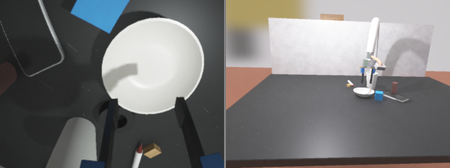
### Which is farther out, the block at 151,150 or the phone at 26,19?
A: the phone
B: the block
B

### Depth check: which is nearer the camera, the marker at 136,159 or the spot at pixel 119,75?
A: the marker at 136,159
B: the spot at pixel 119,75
B

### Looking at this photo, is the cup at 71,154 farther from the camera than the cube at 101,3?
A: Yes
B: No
A

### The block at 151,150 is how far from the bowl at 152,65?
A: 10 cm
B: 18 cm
B

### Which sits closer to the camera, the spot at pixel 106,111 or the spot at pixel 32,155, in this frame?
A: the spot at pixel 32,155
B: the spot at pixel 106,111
B

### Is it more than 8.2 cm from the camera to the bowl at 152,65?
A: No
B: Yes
B

